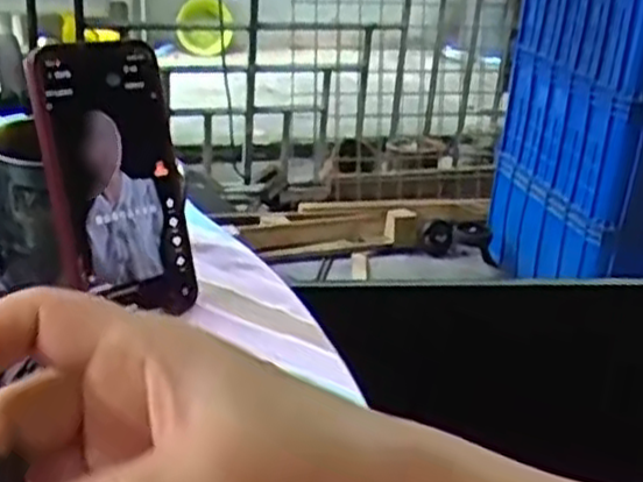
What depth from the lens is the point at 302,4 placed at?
2748 mm

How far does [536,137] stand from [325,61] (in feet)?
2.485

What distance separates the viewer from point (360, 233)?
2630mm

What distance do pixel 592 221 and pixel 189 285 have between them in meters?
1.702

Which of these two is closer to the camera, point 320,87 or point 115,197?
point 115,197

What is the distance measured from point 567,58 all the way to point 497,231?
0.652 metres

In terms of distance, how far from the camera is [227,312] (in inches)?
20.34

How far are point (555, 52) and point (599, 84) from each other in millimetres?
246

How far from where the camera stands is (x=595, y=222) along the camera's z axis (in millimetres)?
2042

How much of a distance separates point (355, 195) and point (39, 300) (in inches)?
96.83

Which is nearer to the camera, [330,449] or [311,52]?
[330,449]

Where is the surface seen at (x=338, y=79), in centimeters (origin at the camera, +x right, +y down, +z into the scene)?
(5.5, -52.8, 282.1)

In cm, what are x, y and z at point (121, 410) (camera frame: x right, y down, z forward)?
(-5.5, 4.7, 23.9)

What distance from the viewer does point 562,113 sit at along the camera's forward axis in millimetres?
2073

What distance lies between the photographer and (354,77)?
2.882 meters

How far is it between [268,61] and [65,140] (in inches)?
96.08

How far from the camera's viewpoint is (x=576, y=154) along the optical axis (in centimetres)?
217.2

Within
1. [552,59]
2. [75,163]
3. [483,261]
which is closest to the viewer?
[75,163]

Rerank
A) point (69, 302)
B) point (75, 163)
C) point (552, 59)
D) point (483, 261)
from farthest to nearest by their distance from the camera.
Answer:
point (483, 261)
point (552, 59)
point (75, 163)
point (69, 302)

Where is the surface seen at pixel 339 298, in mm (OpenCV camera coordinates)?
(23, 74, 1110)

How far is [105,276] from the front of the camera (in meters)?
0.480

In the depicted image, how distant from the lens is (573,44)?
6.550 ft
